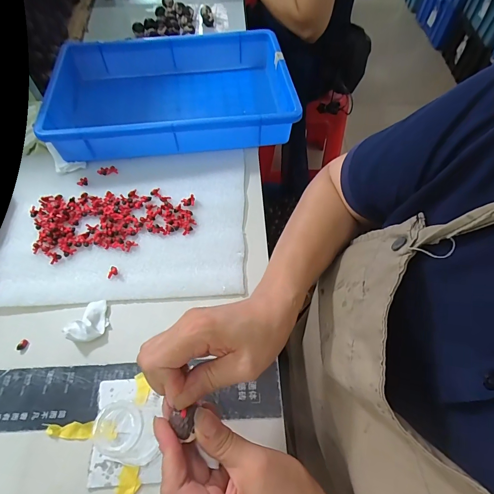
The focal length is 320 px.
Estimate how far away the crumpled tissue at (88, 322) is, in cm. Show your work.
Opposite edges: (66, 338), (106, 301)
Physical size ~ 6.1 cm
Apparent size = sqrt((106 - 66)**2 + (338 - 301)**2) = 54 px
Distance from the camera = focal length * physical size / apparent size = 320 * 6.1 / 54 = 36.1 cm
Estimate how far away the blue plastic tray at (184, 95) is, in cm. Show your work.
Opposite edges: (34, 126), (302, 107)
Physical size ~ 43.4 cm
Apparent size = sqrt((302 - 34)**2 + (126 - 107)**2) = 269 px
Distance from the camera = focal length * physical size / apparent size = 320 * 43.4 / 269 = 51.6 cm
